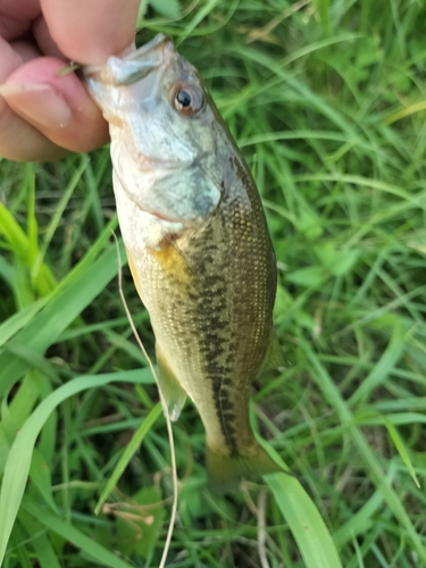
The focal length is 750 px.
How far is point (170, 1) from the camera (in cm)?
30.2
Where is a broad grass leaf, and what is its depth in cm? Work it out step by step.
Pixel: (128, 453)
Edge pixels: (94, 512), (160, 402)
Size in pixels = √((160 - 94)² + (512 - 402)²) = 128 px
Real size ≈ 4.2 cm
Distance = focal length · real size / size in pixels = 750 · 4.2 / 128 = 24.6 cm
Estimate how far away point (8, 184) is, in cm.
29.4
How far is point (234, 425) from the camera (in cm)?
24.6
